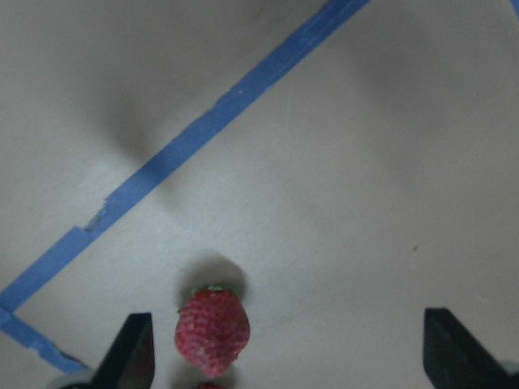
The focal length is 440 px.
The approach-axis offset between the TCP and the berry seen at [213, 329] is 12mm.
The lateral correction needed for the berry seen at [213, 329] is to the left.
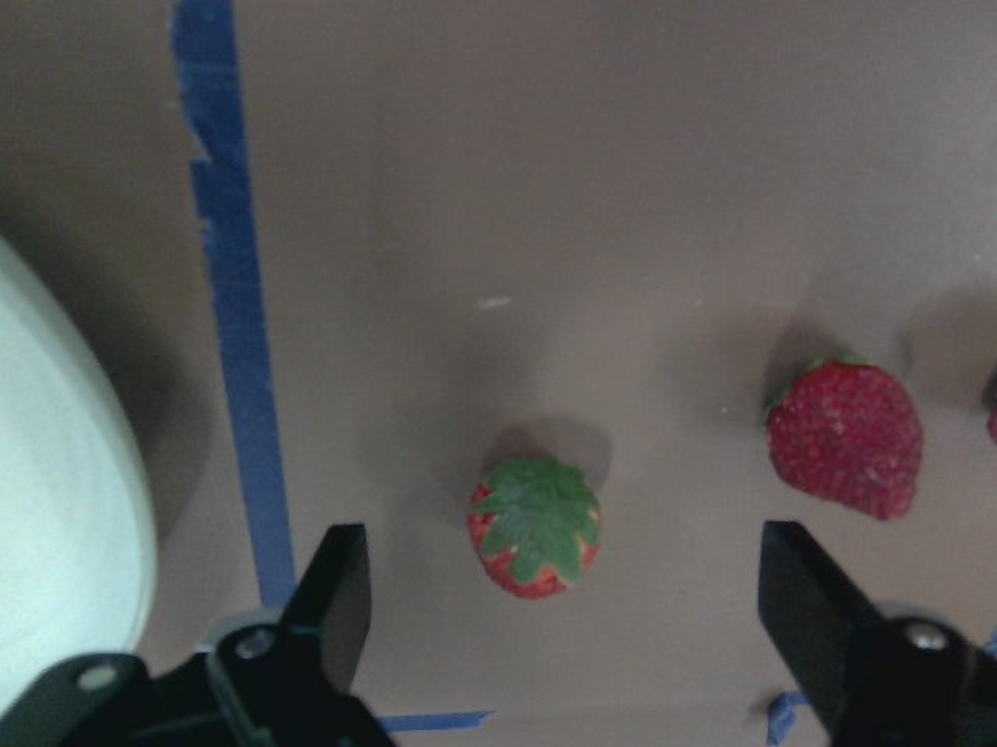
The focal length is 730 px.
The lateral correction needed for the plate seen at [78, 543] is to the left.
